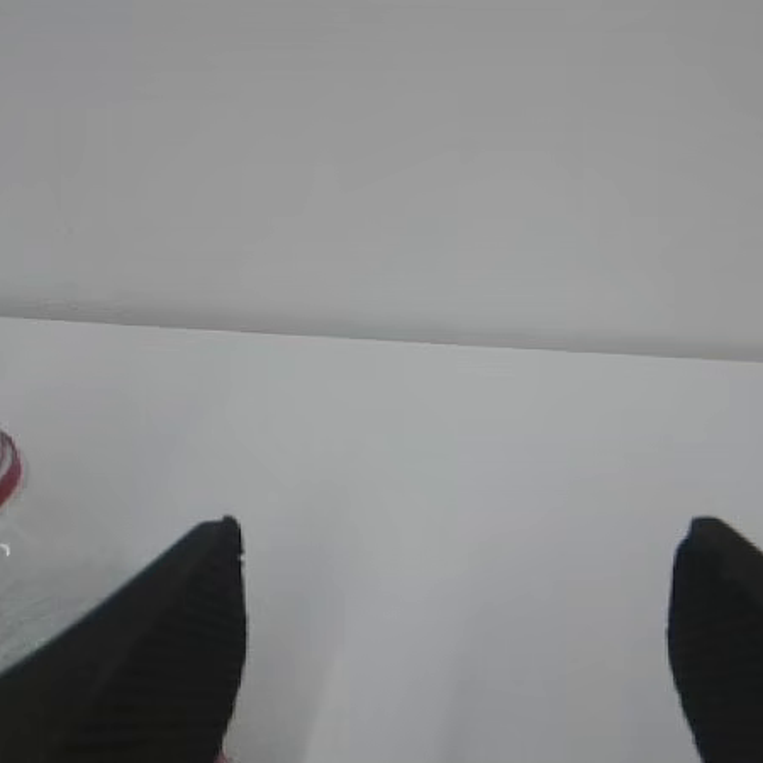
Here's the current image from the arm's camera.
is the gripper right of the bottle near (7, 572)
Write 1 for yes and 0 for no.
1
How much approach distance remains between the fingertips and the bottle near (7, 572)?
5.8 centimetres
